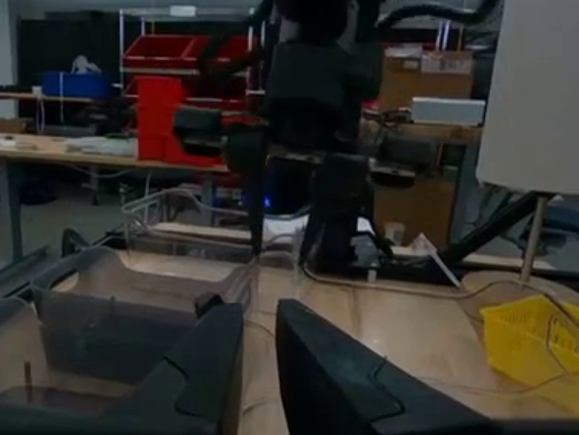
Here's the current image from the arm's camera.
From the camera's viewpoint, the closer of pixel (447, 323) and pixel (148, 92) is pixel (447, 323).
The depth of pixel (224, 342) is 0.08 metres.
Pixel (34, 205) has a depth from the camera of 4.55 metres.
